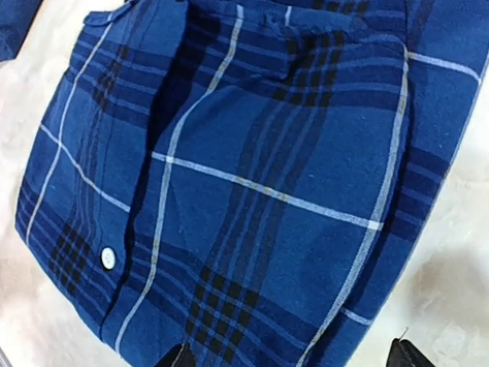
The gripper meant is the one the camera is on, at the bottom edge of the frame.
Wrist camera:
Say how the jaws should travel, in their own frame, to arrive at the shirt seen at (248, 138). 1.9 cm left, 3.7 cm up and 9.3 cm forward
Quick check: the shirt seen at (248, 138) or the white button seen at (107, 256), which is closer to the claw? shirt
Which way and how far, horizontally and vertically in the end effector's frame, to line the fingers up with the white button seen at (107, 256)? 10.7 cm left and 3.2 cm down
